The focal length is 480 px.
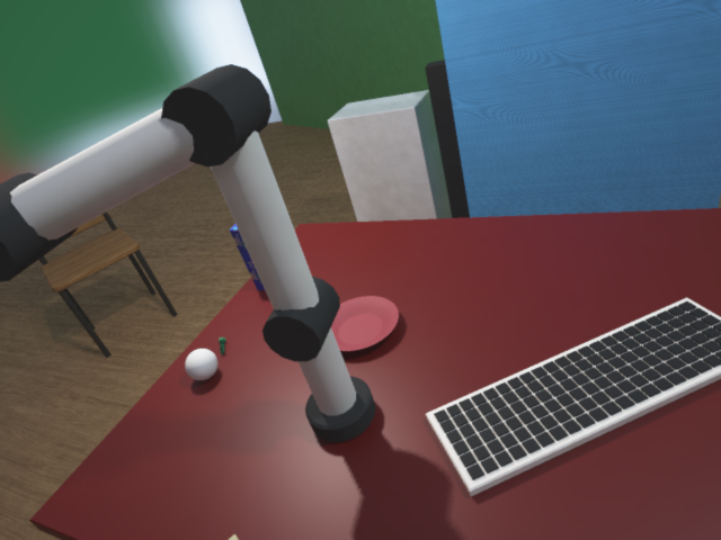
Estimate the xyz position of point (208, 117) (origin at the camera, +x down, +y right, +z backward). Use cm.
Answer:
(-14.0, -13.9, -44.5)

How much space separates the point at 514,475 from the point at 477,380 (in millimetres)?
161

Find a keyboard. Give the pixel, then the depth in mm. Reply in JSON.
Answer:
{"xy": [579, 394], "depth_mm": 632}

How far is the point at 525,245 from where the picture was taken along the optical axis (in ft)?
3.184

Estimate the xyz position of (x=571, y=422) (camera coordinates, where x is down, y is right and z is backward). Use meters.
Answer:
(0.189, 0.262, -0.601)

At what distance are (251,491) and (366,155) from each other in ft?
6.145

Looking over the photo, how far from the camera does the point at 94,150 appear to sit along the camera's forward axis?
1.506 feet

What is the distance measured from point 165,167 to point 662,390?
636 mm

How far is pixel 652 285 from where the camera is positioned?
78.6 cm

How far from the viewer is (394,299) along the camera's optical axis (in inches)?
36.81

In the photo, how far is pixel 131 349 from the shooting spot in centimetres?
250.7

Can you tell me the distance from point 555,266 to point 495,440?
1.337 feet

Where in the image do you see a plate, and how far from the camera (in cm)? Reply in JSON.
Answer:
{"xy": [364, 322], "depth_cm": 89.5}

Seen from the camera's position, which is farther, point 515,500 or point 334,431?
point 334,431

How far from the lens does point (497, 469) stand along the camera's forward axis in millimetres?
578

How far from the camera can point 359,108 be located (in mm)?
2309

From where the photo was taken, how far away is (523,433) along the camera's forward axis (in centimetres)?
60.6

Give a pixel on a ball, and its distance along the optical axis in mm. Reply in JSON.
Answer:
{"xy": [201, 365], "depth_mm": 851}

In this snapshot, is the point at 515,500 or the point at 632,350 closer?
the point at 515,500

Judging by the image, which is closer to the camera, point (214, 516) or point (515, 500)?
point (515, 500)
